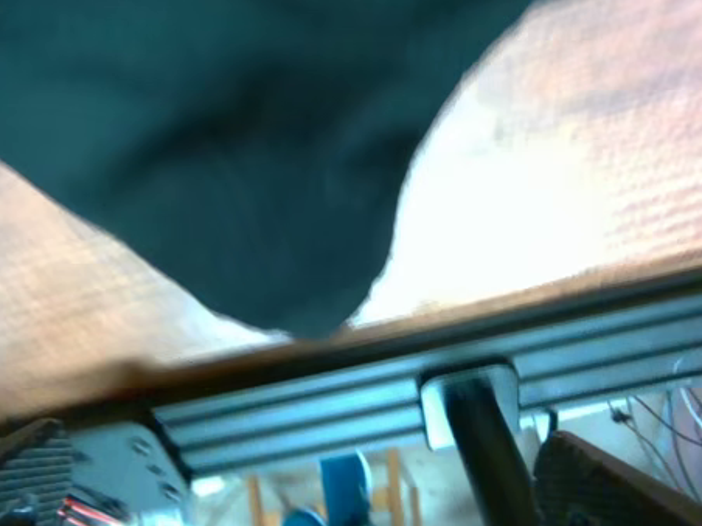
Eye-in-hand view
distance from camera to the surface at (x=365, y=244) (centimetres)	20.0
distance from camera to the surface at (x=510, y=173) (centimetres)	21.2
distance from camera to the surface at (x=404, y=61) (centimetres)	17.9
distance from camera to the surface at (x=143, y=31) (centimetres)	16.5
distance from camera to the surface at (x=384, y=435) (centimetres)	26.1
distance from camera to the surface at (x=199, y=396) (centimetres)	24.0
